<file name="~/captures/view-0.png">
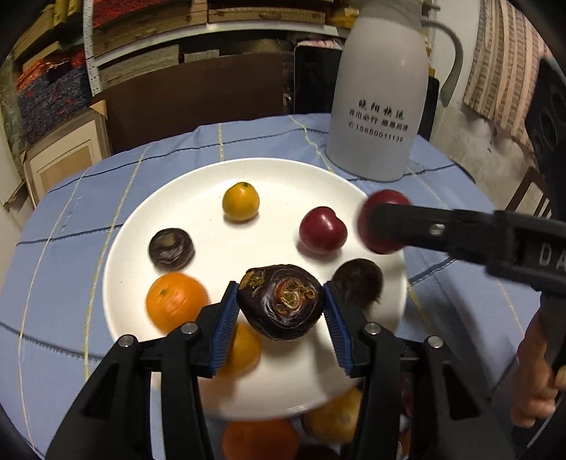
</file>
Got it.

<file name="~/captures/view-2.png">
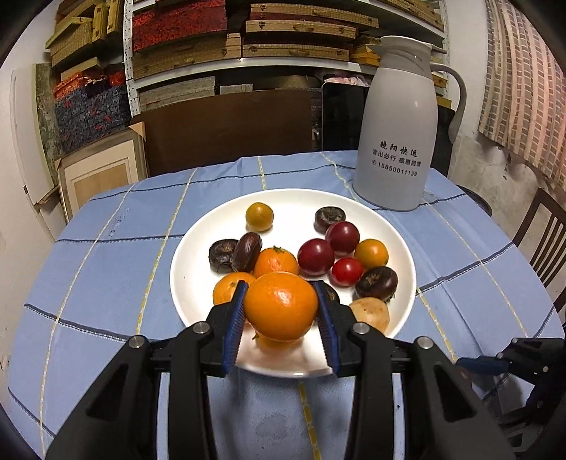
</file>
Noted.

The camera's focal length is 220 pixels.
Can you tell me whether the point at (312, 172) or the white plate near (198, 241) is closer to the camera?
It's the white plate near (198, 241).
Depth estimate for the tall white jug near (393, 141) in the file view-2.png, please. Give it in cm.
I'd say 28.1 centimeters.
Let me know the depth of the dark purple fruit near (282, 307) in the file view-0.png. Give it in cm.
Depth: 9.6 centimeters.
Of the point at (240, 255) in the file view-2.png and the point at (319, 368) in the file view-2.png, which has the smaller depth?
The point at (319, 368) in the file view-2.png.
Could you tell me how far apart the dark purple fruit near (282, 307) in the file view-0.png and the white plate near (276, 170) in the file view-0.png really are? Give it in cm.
roughly 19.0 centimeters
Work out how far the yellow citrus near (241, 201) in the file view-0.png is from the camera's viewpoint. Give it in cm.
It's about 19.8 centimeters away.
